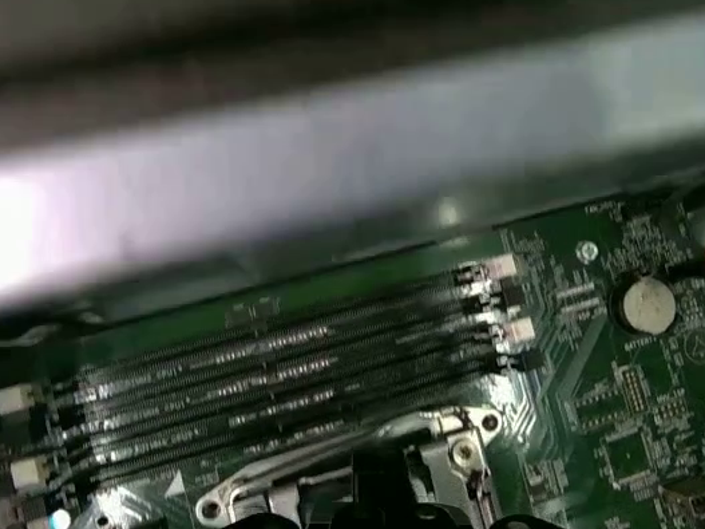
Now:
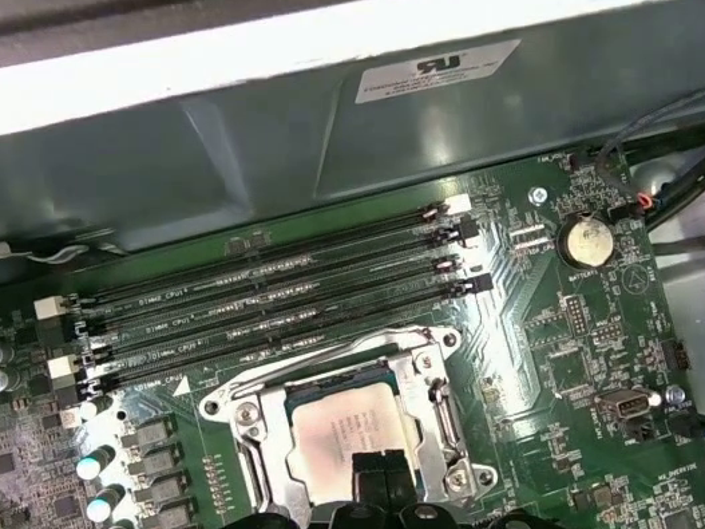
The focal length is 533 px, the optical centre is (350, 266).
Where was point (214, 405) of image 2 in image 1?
[214, 506]
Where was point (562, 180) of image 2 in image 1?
[614, 233]
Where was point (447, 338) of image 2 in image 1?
[486, 420]
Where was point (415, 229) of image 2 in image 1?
[448, 293]
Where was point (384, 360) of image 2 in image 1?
[415, 450]
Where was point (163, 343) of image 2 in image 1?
[153, 434]
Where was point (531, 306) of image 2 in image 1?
[583, 379]
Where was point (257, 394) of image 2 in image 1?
[265, 494]
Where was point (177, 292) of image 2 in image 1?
[170, 371]
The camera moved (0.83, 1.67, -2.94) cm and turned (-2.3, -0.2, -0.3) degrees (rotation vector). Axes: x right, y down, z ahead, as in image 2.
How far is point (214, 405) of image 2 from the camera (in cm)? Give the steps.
Same point in image 1: (214, 506)
Lens distortion: small
Corrected for the turn = (214, 506) rotated by (2.3, 0.2, 0.3) degrees = (217, 480)
Disparity in y = 480 - 405 = 75 px
Pixels from centre = 480 - 266 = 214 px
Depth = (focal length × move down - pixels from centre × move ahead) / disparity = (533 × 1.67 - 214 × (-2.94)) / 75 = (890.11 - (-629.16)) / 75 = 1519.27 / 75 = 20.3 cm
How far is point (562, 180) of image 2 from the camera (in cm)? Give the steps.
Same point in image 1: (614, 233)
Lens distortion: small
Corrected for the turn = (614, 233) rotated by (2.3, 0.2, 0.3) degrees = (617, 213)
Disparity in x = 617 - 562 = 55 px
Pixels from centre = 617 - 350 = 267 px
Depth = (focal length × move right - pixels from centre × move ahead) / disparity = (533 × 0.83 - 267 × (-2.94)) / 55 = (442.39 - (-784.98)) / 55 = 1227.37 / 55 = 22.3 cm
